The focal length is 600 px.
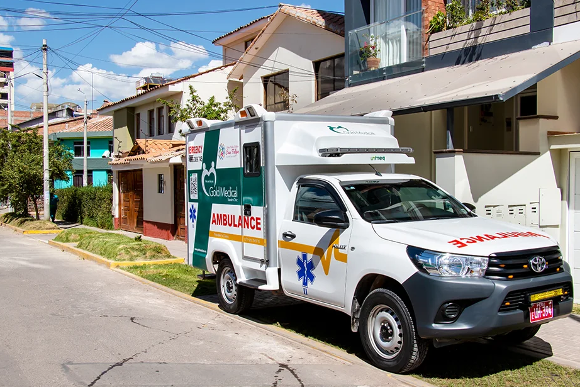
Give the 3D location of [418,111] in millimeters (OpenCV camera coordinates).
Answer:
(2061, -1317, 9674)

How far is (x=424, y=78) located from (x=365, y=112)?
194cm

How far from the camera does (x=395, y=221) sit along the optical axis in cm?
661

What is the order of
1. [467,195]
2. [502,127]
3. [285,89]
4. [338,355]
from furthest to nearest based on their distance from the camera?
1. [285,89]
2. [502,127]
3. [467,195]
4. [338,355]

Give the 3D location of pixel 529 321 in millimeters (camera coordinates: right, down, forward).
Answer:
(2281, 1213, 5704)

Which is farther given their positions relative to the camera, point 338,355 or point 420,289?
point 338,355

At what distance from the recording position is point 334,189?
23.2 ft

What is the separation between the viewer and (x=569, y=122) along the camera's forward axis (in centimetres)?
1013

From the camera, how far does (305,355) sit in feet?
22.4

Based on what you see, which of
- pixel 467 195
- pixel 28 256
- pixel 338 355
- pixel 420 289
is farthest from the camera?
pixel 28 256

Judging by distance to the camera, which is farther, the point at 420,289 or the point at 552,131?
the point at 552,131

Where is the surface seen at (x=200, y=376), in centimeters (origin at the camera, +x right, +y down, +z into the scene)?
(-90, 183, 605)

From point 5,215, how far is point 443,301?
29.5 meters

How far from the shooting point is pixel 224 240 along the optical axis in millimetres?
8862

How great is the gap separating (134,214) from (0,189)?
24.8ft

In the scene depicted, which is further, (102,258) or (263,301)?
(102,258)

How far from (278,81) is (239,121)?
490 inches

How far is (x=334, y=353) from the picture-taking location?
685 cm

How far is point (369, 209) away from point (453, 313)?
5.44 ft

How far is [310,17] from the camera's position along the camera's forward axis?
58.6 ft

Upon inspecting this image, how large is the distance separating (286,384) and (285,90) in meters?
14.9

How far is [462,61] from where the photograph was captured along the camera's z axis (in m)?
11.7

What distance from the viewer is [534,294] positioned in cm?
575
